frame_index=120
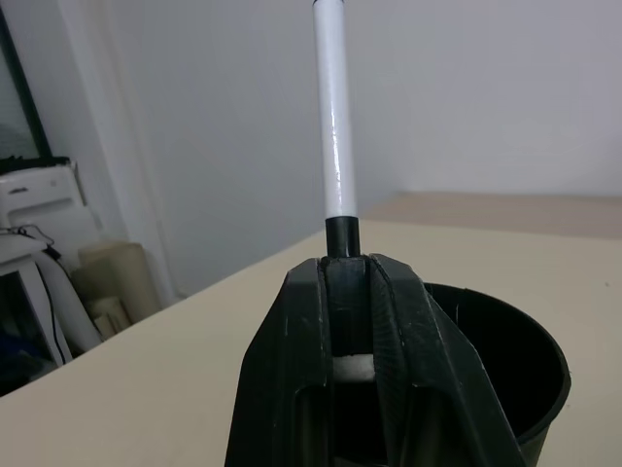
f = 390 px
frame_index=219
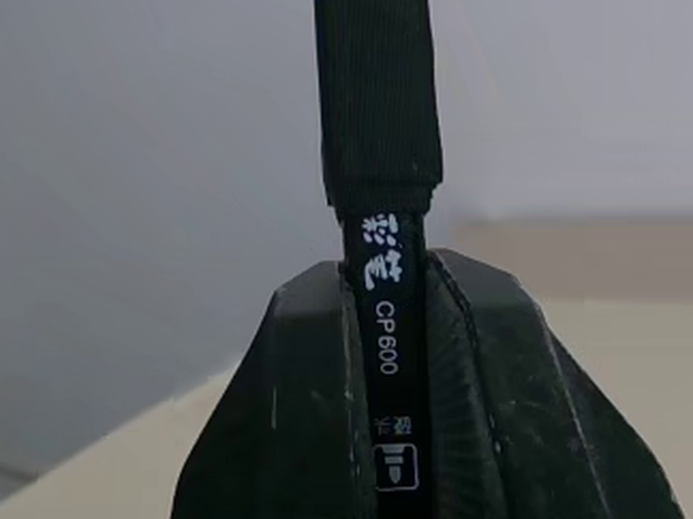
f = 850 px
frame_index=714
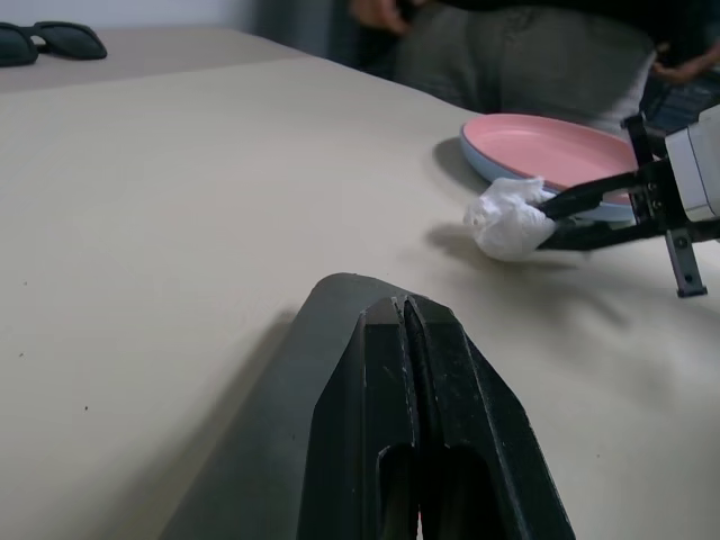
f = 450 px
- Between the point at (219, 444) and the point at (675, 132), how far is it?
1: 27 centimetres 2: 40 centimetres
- 1
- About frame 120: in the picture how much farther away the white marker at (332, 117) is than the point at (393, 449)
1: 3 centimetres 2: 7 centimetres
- 1
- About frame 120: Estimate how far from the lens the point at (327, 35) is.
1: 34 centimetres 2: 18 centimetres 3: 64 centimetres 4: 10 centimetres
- 4
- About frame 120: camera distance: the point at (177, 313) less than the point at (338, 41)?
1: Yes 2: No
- 2
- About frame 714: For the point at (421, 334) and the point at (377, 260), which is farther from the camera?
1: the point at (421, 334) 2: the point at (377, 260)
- 2
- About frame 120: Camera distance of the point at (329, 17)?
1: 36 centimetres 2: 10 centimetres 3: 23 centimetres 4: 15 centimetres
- 2
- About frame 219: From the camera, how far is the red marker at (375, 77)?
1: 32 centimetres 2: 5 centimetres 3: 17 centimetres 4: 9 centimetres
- 4
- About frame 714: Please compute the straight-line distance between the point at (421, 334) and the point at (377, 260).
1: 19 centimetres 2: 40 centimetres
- 1
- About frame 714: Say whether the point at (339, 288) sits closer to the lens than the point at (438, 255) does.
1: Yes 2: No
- 1
